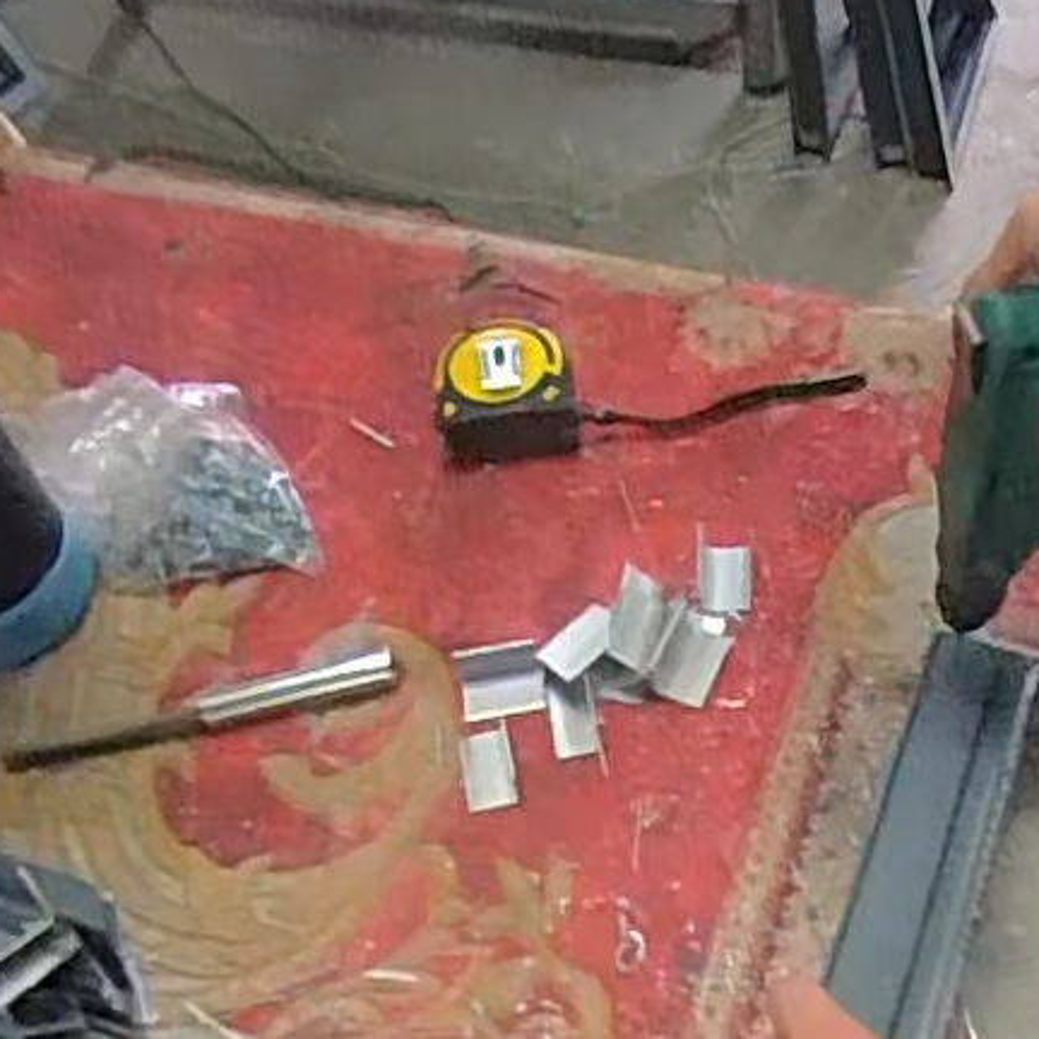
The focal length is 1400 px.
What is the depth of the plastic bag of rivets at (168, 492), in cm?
73.3
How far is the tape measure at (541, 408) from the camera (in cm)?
77.9
